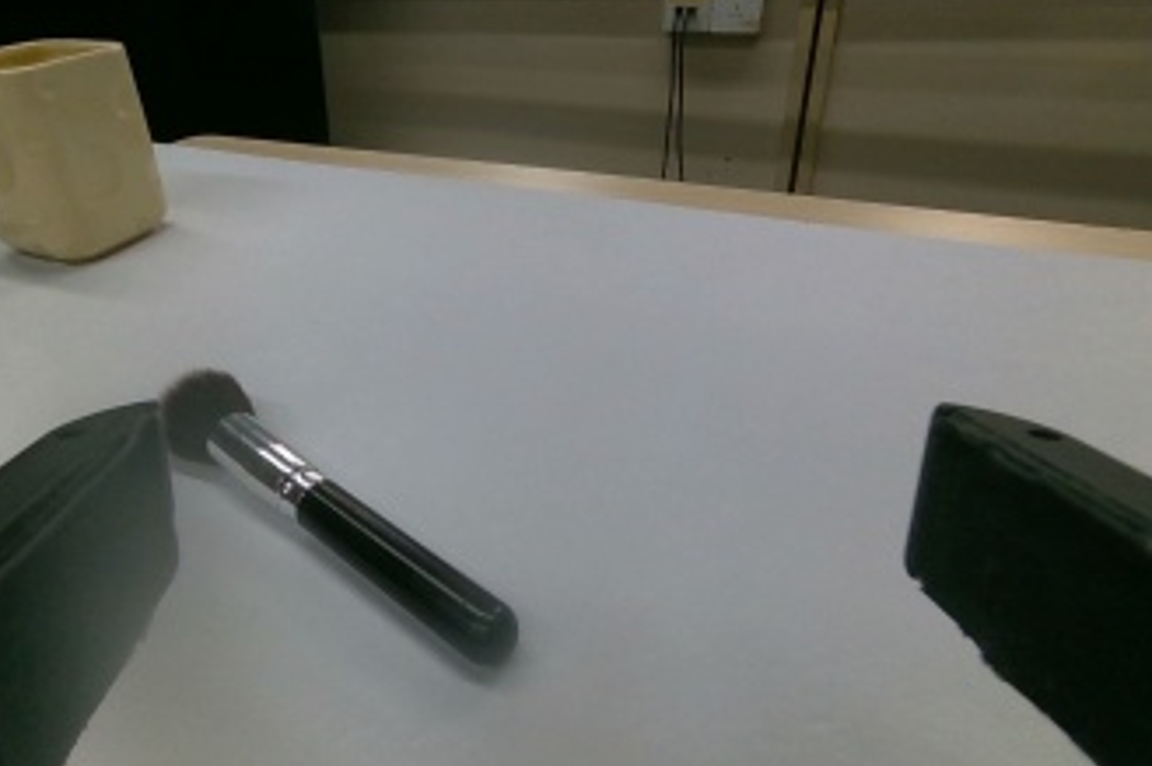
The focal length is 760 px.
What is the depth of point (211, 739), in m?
0.183
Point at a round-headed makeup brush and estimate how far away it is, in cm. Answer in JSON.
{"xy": [218, 435], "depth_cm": 25.9}
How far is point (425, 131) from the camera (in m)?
1.746
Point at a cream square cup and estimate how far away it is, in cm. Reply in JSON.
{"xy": [43, 106], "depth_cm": 39.3}
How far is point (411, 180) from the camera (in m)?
0.527
